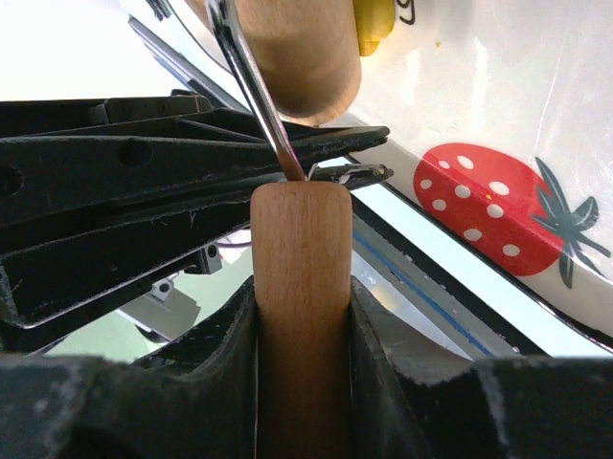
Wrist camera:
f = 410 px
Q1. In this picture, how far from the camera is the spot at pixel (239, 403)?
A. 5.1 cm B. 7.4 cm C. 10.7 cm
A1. B

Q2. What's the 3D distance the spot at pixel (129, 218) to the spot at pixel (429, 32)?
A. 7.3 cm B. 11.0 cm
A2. B

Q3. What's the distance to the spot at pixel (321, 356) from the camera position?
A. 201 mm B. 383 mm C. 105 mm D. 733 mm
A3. C

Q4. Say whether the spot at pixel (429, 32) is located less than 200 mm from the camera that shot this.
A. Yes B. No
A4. A

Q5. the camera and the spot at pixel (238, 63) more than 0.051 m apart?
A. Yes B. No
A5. A

